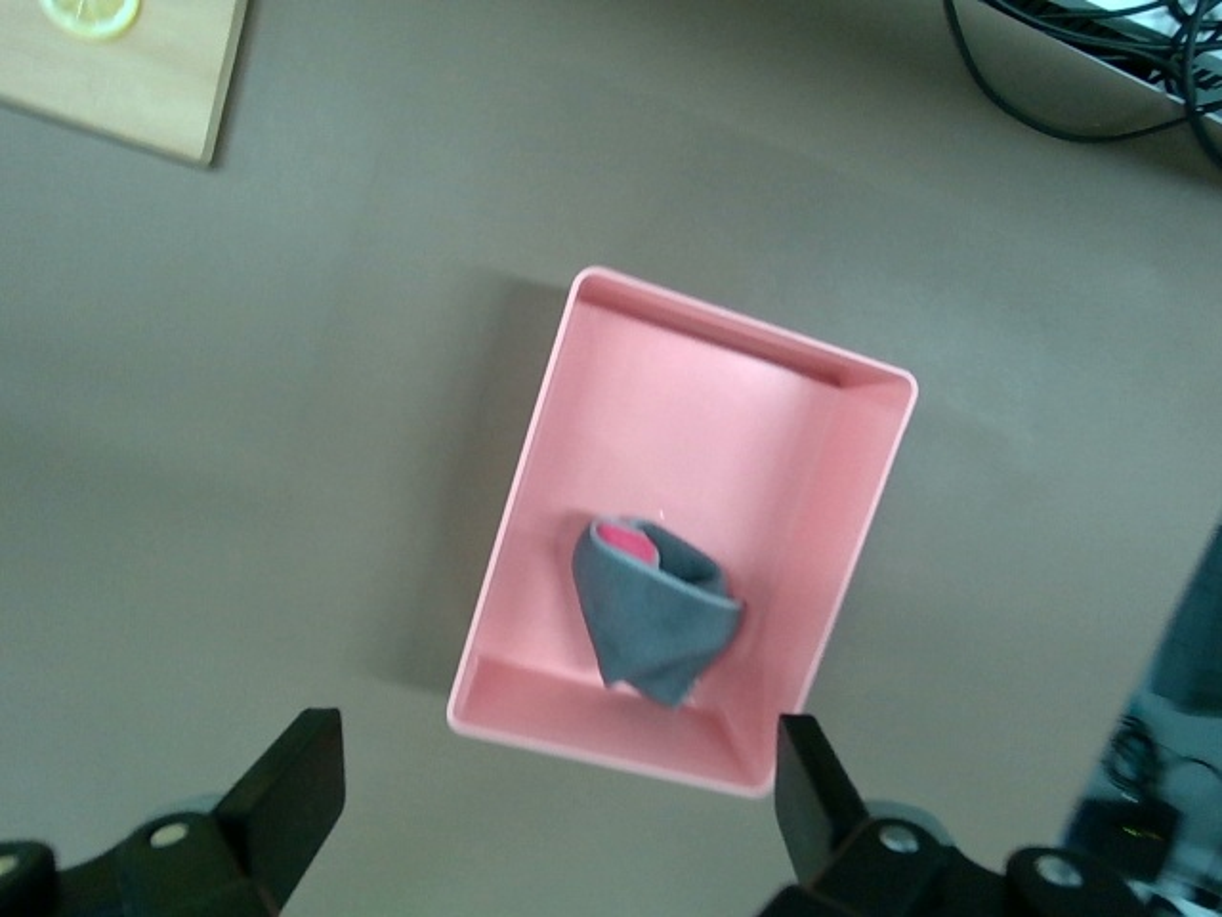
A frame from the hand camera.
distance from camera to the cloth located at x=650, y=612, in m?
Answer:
Roughly 0.551 m
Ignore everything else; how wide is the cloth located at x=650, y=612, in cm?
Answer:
Roughly 13.3 cm
